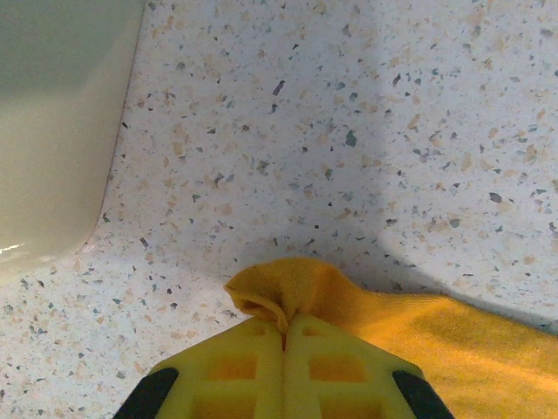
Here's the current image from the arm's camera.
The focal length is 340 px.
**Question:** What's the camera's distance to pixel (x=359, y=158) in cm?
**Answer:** 10.0

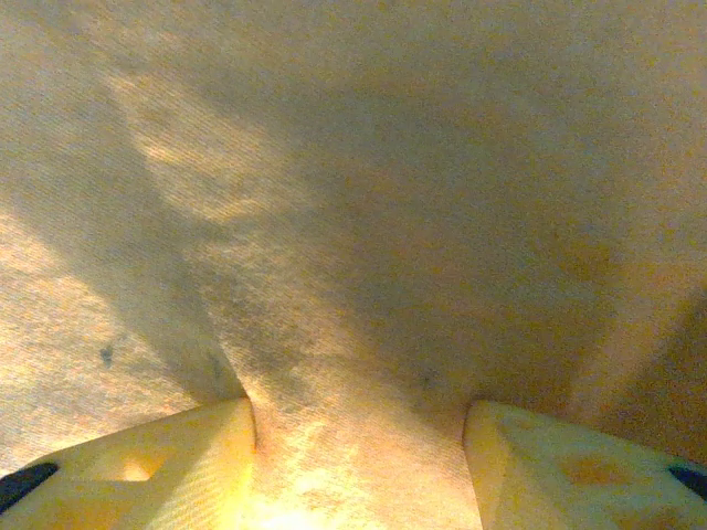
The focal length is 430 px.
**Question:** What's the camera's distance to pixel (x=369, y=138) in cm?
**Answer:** 7.3

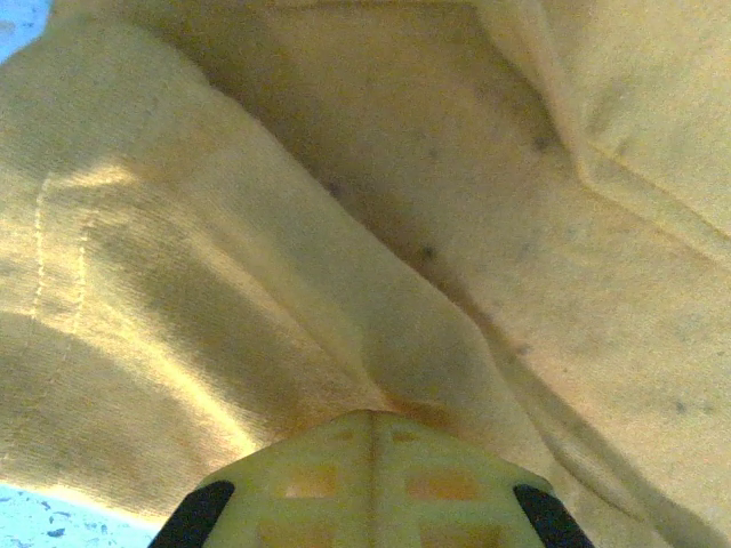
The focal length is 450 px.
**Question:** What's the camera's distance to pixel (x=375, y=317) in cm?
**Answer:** 8.4

